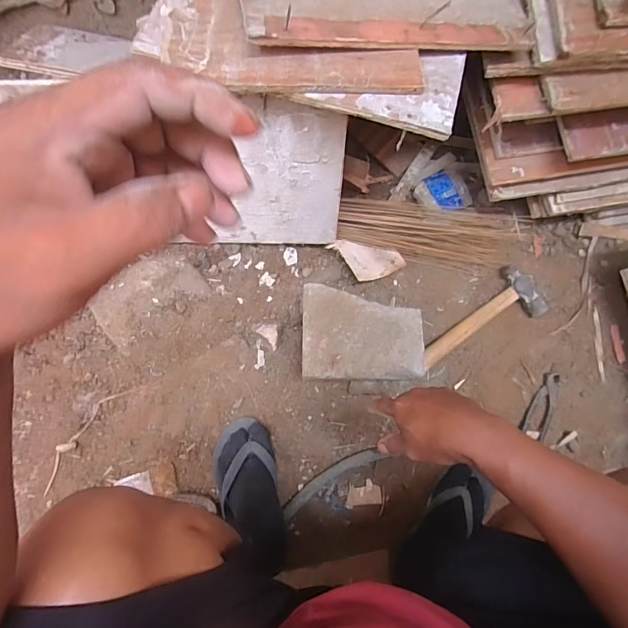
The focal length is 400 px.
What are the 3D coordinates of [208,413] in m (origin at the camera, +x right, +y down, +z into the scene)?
(-0.196, 0.185, 0.740)

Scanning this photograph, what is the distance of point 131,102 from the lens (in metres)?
0.13

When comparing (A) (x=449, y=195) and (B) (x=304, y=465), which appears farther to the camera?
(A) (x=449, y=195)

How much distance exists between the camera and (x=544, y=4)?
23.04 inches

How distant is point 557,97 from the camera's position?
0.60m

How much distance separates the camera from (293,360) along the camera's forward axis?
30.20 inches

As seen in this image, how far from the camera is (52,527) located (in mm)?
287

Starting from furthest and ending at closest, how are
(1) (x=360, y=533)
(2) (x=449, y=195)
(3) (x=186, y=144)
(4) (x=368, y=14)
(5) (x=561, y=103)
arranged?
(2) (x=449, y=195)
(1) (x=360, y=533)
(5) (x=561, y=103)
(4) (x=368, y=14)
(3) (x=186, y=144)

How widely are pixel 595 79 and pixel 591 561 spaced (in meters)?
0.68

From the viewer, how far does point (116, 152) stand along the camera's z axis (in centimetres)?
14.9

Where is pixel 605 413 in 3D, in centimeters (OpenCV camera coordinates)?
(58.6, 19.9, 78.9)

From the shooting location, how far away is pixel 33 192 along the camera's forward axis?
12.3cm

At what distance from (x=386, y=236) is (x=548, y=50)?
37.8 cm

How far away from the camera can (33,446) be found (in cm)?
71.3

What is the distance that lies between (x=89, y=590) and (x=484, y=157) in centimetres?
81.4

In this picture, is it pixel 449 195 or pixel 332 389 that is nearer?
pixel 332 389

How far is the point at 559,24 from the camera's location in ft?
1.85

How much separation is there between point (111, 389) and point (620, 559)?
2.473 feet

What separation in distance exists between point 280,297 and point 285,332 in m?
0.07

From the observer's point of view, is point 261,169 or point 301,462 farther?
point 301,462

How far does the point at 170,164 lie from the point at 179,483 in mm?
681

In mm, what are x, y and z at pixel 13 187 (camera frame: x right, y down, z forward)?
(-90, -38, 120)

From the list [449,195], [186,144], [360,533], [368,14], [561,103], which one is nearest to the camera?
[186,144]
